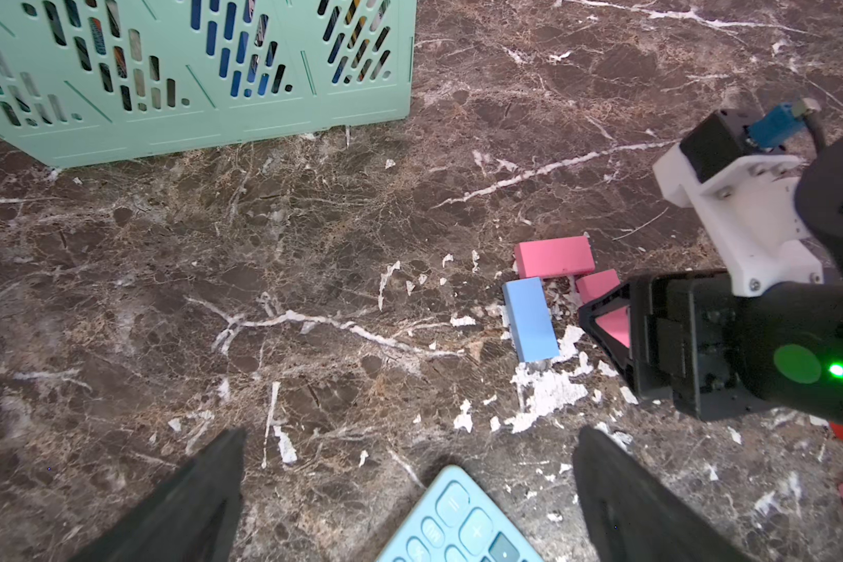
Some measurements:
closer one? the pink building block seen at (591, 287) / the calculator the calculator
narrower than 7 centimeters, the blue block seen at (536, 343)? yep
